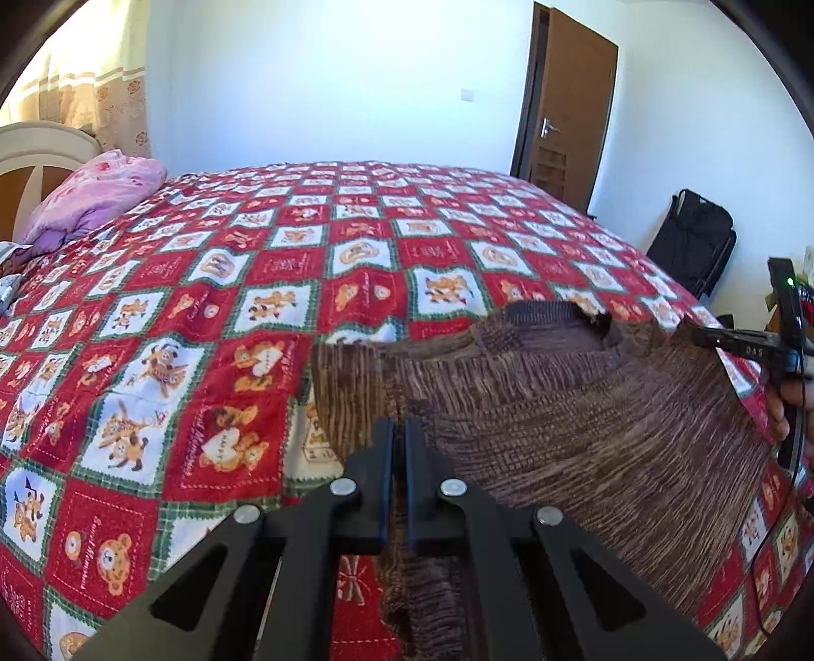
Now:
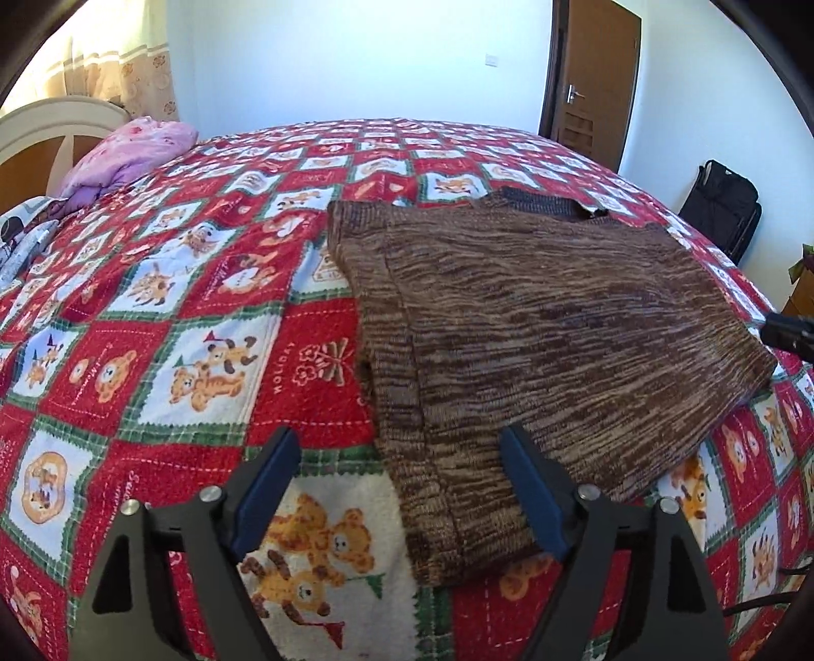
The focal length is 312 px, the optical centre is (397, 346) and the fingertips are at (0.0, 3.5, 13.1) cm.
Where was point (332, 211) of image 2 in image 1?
[316, 359]
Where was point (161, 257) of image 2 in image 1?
[125, 393]
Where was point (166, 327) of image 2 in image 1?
[153, 509]
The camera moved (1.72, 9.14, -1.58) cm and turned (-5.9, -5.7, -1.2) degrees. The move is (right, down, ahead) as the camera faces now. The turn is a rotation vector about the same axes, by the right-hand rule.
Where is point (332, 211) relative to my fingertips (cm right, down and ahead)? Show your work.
Same point in image 1: (316, 359)
Lens distortion: too large to triangulate
Depth ≈ 23.0 cm
Right of the camera ≈ -5.3 cm
Down from the camera ≈ -10.8 cm
From the fingertips = (right, down, depth) − fingertips = (-5.3, -10.8, 23.0) − (0.0, 3.5, 13.1) = (-5.3, -14.3, 9.9) cm
If I closed now, would that point be between the fingertips? no
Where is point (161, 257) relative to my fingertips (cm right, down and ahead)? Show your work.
Same point in image 1: (125, 393)
Lens distortion: too large to triangulate
Depth ≈ 21.5 cm
Right of the camera ≈ -21.6 cm
Down from the camera ≈ -8.1 cm
From the fingertips = (right, down, depth) − fingertips = (-21.6, -8.1, 21.5) − (0.0, 3.5, 13.1) = (-21.6, -11.6, 8.4) cm
If I closed now, would that point be between the fingertips? no
